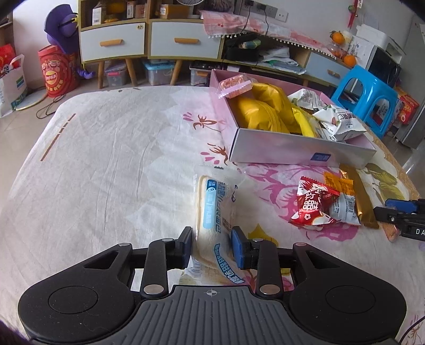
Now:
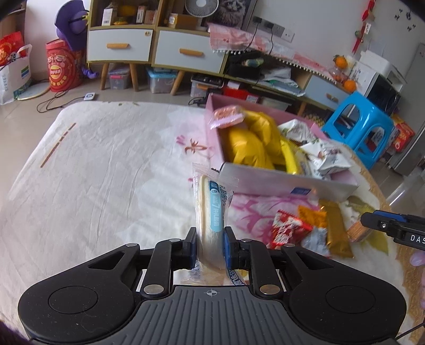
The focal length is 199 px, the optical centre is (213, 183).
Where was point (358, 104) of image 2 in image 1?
[360, 77]
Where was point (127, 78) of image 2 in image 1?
[124, 73]
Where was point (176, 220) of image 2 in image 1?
[191, 195]
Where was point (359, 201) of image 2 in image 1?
[377, 168]
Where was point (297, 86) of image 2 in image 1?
[297, 64]
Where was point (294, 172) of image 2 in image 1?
[312, 137]
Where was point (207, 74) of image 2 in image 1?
[206, 60]
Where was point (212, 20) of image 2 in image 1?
[204, 8]
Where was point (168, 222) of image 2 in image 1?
[183, 199]
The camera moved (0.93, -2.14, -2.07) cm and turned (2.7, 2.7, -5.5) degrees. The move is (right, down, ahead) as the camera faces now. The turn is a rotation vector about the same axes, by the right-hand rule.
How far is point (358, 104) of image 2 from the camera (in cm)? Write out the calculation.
Match in image 1: (360, 77)
Lens distortion: too large to triangulate
Depth ≈ 89.6 cm
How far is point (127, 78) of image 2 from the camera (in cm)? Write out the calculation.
Match in image 1: (124, 73)
Lens distortion: too large to triangulate
Depth ≈ 96.2 cm
